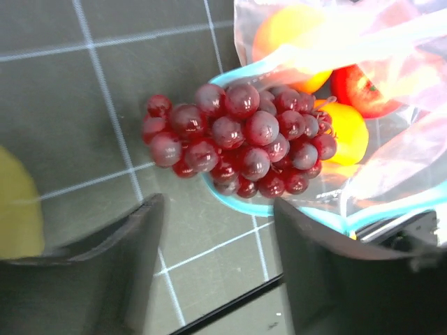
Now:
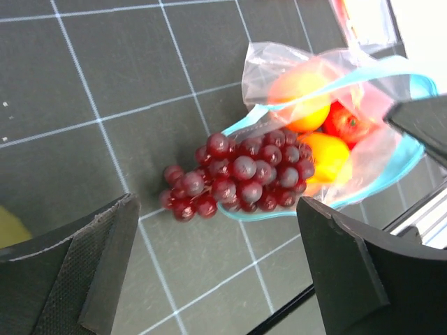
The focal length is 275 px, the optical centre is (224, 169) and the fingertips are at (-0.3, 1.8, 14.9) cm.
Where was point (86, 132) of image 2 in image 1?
[74, 59]
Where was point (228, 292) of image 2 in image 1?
[223, 256]
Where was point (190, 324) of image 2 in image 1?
[178, 284]
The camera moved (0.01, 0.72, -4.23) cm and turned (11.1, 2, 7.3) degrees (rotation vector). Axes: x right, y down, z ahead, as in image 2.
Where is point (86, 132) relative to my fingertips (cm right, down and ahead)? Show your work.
Match in image 1: (74, 59)
Lens distortion: small
Corrected for the turn = (74, 59) rotated by (-11.1, -2, -7.3) degrees = (60, 135)
Shift in x = 60 - 86 = -26 px
Pixels from centre = 60 - 224 = -164 px
Depth = (focal length * move right - pixels from centre * move ahead) / shift = (275 * 0.01 - (-164) * (-4.23)) / (-26) = (2.75 - 693.72) / (-26) = -690.97 / (-26) = 26.6 cm
Right of the camera ~ -13.5 cm
Down from the camera ~ -3.6 cm
From the fingertips = (right, down, depth) - fingertips = (-13.5, -3.6, 26.6) - (-0.3, 1.8, 14.9) = (-13.2, -5.4, 11.7) cm
Between the fingers? no
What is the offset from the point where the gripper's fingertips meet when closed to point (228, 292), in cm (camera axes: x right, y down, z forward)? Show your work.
Match in image 1: (223, 256)
Lens distortion: small
Corrected for the turn = (223, 256) rotated by (-11.1, -2, -7.3) degrees = (229, 319)
Shift in y = 319 - 292 = 27 px
Pixels from centre = 319 - 169 = 150 px
Depth = (focal length * move down - pixels from centre * move ahead) / shift = (275 * 0.72 - 150 * (-4.23)) / 27 = (198 - (-634.5)) / 27 = 832.5 / 27 = 30.8 cm
Right of the camera ~ 0.4 cm
Down from the camera ~ 14.0 cm
From the fingertips = (right, down, depth) - fingertips = (0.4, 14.0, 30.8) - (-0.3, 1.8, 14.9) = (0.7, 12.2, 15.9) cm
Between the fingers? no
